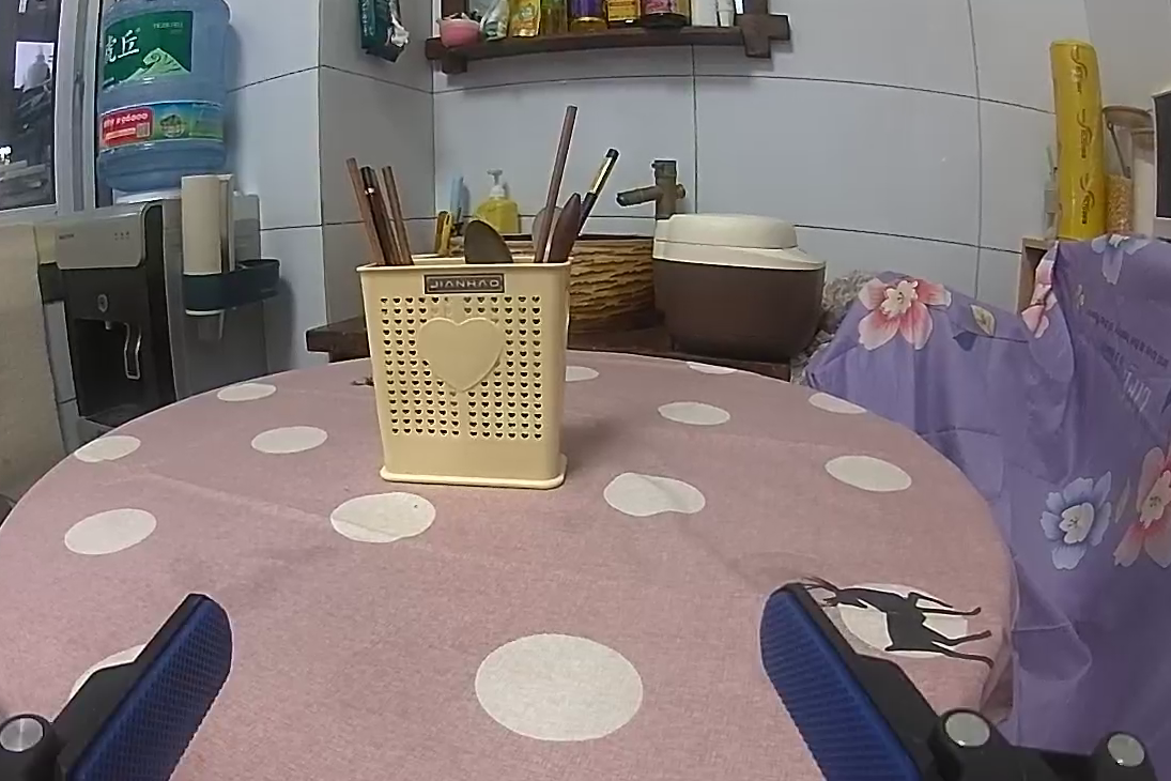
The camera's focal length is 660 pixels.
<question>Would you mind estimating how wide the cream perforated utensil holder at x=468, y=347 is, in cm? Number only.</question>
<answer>13.1</answer>
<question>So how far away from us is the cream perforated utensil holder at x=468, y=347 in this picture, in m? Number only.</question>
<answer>0.431</answer>
